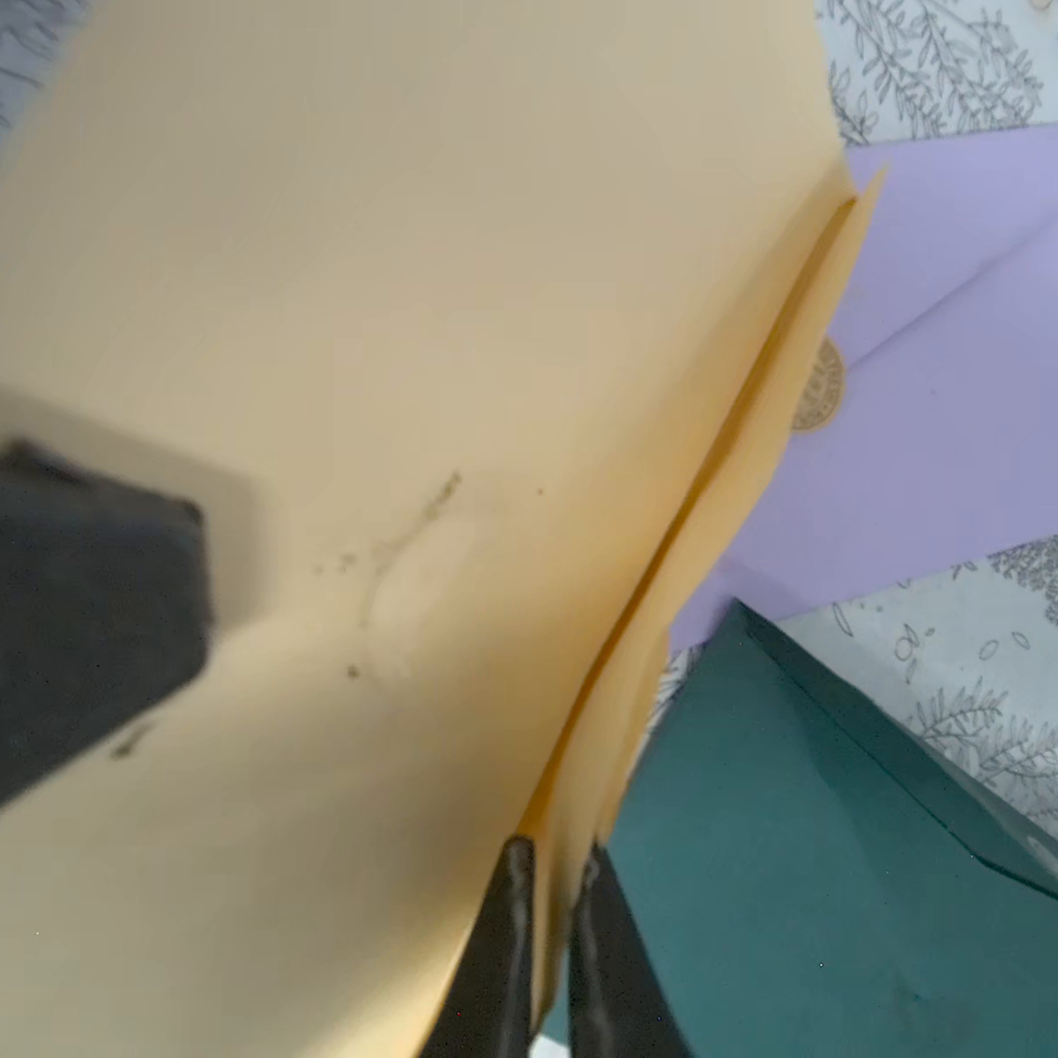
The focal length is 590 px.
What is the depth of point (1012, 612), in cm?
17.6
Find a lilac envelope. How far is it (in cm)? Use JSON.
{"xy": [968, 457], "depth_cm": 16.9}
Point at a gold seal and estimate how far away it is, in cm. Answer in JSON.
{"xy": [821, 398], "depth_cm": 15.7}
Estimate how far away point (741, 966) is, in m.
0.156
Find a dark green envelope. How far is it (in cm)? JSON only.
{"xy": [856, 905], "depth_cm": 16.4}
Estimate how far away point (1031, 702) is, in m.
0.179
